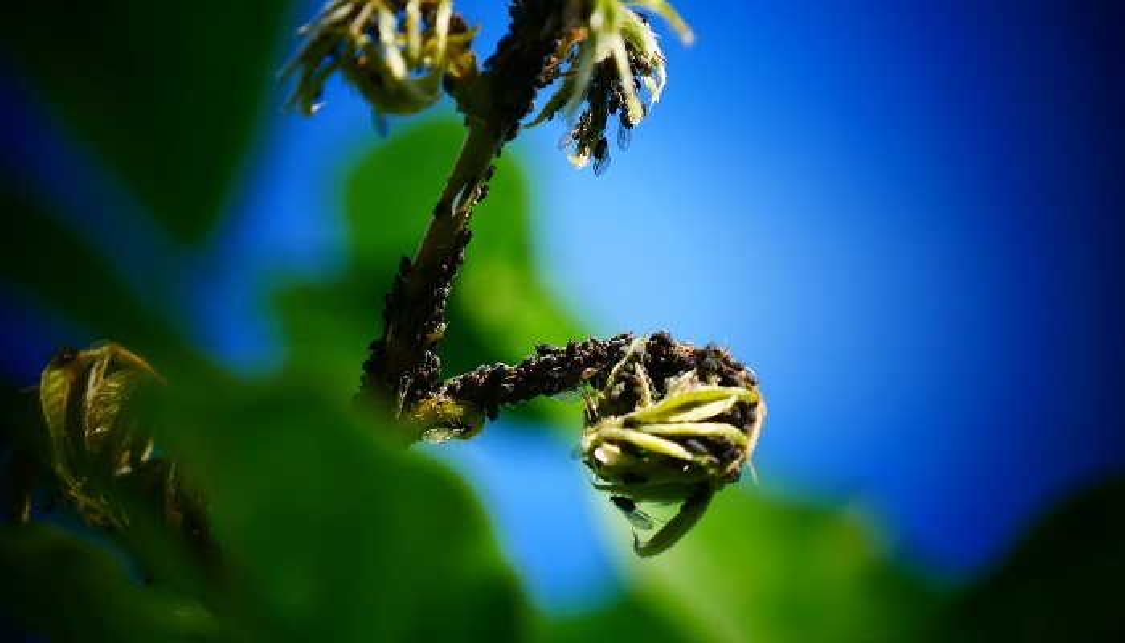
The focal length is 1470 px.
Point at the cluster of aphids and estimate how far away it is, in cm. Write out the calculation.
Pixel: (539, 373)
Endpoints: (445, 394), (632, 341)
Apparent span = sqrt((632 - 445)^2 + (394 - 341)^2) = 194 px
Real span ≈ 2.1 cm
Depth = focal length * real span / apparent span = 1470 * 2.1 / 194 = 15.9 cm
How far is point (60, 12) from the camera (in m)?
0.127
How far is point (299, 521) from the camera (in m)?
0.139
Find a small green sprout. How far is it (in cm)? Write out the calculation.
Pixel: (669, 441)
Endpoints: (595, 486), (756, 388)
Apparent span = sqrt((756 - 595)^2 + (486 - 388)^2) = 188 px
Real span ≈ 2.0 cm
Depth = focal length * real span / apparent span = 1470 * 2.0 / 188 = 15.6 cm
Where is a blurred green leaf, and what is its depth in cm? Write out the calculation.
Pixel: (338, 523)
Endpoints: (167, 410), (518, 638)
Apparent span = sqrt((518 - 167)^2 + (638 - 410)^2) = 419 px
Real span ≈ 4.0 cm
Depth = focal length * real span / apparent span = 1470 * 4.0 / 419 = 14.0 cm
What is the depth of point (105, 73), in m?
0.128
